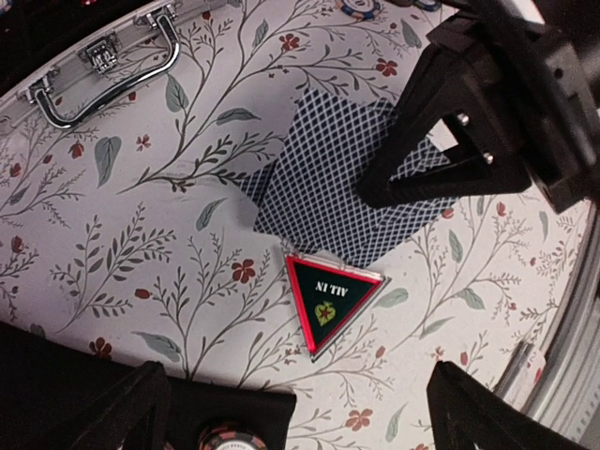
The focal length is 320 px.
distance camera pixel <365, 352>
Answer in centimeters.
about 18.5 centimeters
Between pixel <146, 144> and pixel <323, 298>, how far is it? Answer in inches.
about 5.6 inches
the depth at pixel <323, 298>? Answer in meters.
about 0.179 meters
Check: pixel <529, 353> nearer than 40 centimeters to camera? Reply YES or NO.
YES
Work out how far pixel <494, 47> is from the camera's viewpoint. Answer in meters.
about 0.086 meters
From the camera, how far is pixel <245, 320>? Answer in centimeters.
about 17.7 centimeters
